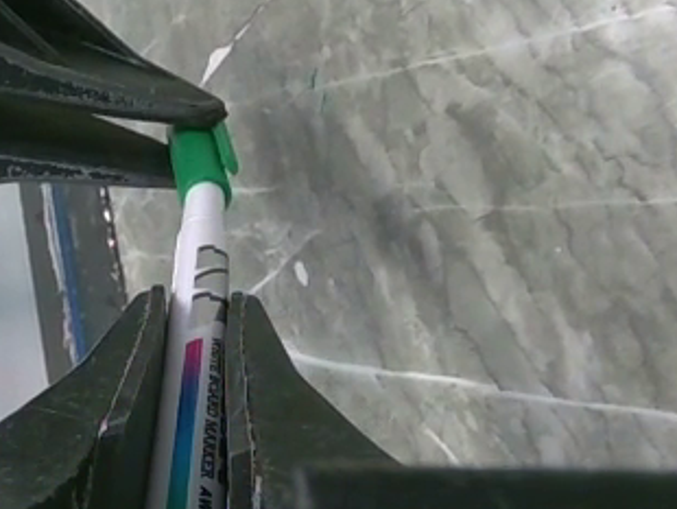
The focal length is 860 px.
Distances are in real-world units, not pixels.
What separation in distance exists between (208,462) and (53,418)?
0.074 feet

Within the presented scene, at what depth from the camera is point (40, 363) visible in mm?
474

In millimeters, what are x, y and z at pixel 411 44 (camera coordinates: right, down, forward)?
(18, -52, 214)

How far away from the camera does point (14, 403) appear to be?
531mm

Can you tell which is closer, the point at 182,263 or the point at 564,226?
the point at 182,263

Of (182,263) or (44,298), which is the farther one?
(44,298)

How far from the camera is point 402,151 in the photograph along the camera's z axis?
0.219 m

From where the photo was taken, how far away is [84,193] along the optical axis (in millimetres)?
408

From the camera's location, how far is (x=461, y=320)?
0.205m

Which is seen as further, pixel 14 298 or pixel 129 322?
pixel 14 298

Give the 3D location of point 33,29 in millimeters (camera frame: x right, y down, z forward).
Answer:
(-75, -55, 202)

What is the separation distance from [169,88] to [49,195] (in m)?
0.275

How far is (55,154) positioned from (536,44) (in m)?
0.108

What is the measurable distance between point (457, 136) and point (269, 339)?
98 millimetres

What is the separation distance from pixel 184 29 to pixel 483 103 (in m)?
0.158

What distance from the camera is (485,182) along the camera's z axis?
0.646ft

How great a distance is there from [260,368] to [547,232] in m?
0.094

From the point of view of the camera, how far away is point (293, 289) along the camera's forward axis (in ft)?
0.861

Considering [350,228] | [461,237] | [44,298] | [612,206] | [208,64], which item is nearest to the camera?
[612,206]

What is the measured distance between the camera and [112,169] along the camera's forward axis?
0.629ft

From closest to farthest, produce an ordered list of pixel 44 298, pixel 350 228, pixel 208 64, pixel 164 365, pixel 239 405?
pixel 239 405, pixel 164 365, pixel 350 228, pixel 208 64, pixel 44 298

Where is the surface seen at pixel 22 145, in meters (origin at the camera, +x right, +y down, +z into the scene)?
(-0.072, -0.025, 0.187)

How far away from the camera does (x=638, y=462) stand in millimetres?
170
